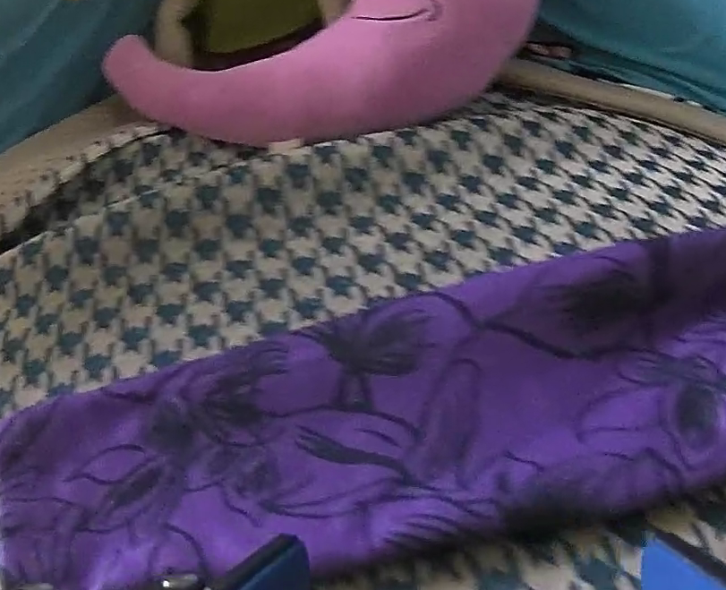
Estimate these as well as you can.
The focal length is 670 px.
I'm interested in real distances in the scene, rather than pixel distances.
Measure how far point 158,180 and point 151,278 are from each other.
Answer: Approx. 4.2 inches
I'd like to know the distance between point 237,17 and point 345,504.
Answer: Approx. 16.2 inches
Tell me the distance from the viewpoint to point 280,408.
Answer: Approx. 9.7 inches
nearer the camera? point 268,353 or point 237,17
Answer: Point 268,353
Are the camera and point 345,504 less than 5 inches apart?
Answer: Nope
Tell me how far into the scene point 151,278 sits, measured from the camera.
Answer: Approx. 13.0 inches
how far away is point 158,180 from the camera in this shot
Answer: Approx. 16.2 inches
Camera distance of point 402,219?
Answer: Approx. 14.2 inches
